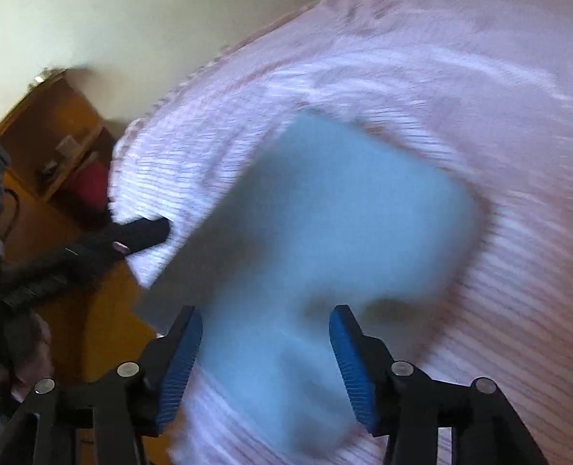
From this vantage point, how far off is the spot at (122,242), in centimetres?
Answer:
It's roughly 15.0 cm from the lens.
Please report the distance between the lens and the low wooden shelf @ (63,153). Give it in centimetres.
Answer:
Roughly 101.3 cm.
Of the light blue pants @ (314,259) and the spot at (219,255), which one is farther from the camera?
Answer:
The more distant is the spot at (219,255).
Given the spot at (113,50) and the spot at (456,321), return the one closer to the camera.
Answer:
The spot at (456,321) is closest.
